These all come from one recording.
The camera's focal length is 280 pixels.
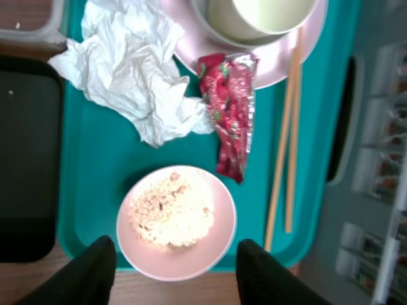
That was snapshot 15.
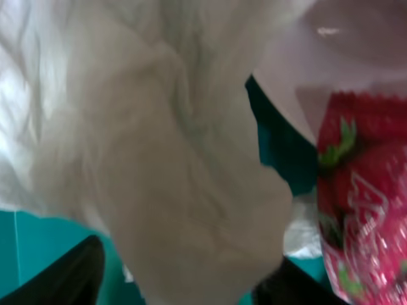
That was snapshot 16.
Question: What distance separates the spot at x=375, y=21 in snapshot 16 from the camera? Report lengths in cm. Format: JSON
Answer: {"value_cm": 9.0}

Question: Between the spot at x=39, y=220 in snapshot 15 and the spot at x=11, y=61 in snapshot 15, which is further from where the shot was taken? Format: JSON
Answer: {"value": "spot at x=39, y=220 in snapshot 15"}

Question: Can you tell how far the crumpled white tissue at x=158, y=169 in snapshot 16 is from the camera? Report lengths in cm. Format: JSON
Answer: {"value_cm": 8.8}

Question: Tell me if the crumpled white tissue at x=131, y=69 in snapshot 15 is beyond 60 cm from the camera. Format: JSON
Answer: {"value": false}

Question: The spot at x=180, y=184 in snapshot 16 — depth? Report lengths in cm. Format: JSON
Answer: {"value_cm": 8.8}

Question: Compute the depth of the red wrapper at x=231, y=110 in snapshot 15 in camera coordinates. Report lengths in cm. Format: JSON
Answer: {"value_cm": 27.4}

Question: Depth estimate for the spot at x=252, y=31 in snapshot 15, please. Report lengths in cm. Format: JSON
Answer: {"value_cm": 22.7}

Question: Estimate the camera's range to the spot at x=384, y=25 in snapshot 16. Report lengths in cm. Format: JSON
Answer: {"value_cm": 9.1}

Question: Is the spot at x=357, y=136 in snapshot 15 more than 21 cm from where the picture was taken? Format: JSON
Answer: {"value": true}

